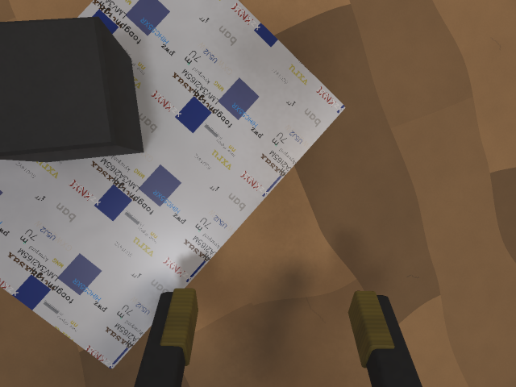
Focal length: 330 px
Input: Do we move right or left to line up with the book near (168, 194)? Format: JSON
Output: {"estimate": "left"}
Input: Is the point at (89, 299) on the gripper's line, within 4.9 centimetres? Format: JSON
Output: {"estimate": false}
Input: Relative to the gripper, how far over to the left or right is the block near (65, 92)? [cm] Format: JSON Positive means right.
Output: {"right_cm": -7.4}
Input: Which way should the end effector shift to line up with the point at (247, 164), left or right? Format: JSON
Output: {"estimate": "left"}
Input: State the distance between the gripper fingertips and the point at (480, 45). [cm] Format: JSON
Output: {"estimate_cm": 19.8}
Input: Camera-to-block near (65, 92) range? [cm] Format: JSON
Output: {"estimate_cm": 11.3}
Input: Along the gripper's pointing direction, would the book near (168, 194) lie beyond a 3 centimetres advance? Format: JSON
Output: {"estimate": true}
